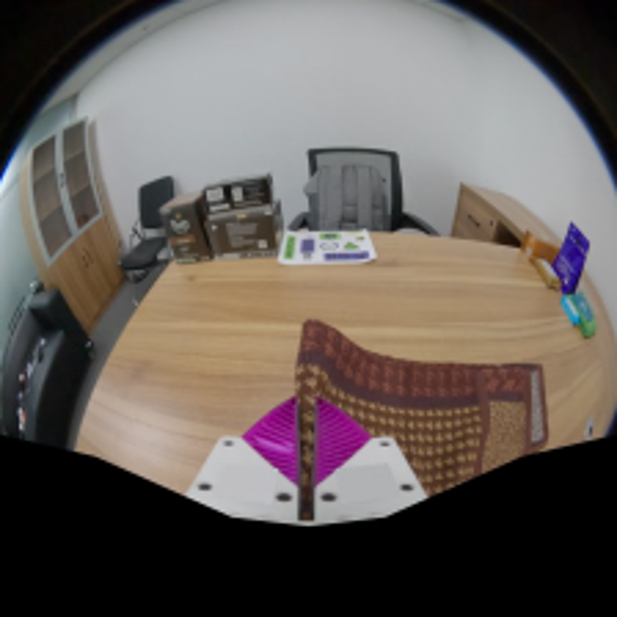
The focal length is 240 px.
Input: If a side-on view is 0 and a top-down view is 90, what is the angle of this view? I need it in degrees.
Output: 45
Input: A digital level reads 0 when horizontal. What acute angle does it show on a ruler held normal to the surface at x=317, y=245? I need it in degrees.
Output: 90
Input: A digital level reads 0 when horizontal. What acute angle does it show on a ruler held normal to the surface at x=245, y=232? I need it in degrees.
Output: 5
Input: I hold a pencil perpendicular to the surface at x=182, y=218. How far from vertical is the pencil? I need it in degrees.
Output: 87
